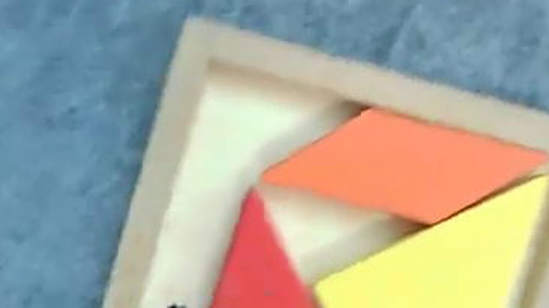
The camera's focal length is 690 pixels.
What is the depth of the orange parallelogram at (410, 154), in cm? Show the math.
True size: about 2.7 cm
Edge pixels: (394, 216), (419, 121)
Apparent size = sqrt((419 - 394)^2 + (216 - 121)^2) = 98 px
Distance = focal length * true size / apparent size = 690 * 2.7 / 98 = 19.0 cm
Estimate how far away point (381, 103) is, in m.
0.195
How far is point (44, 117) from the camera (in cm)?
20.2
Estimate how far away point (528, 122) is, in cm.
19.2
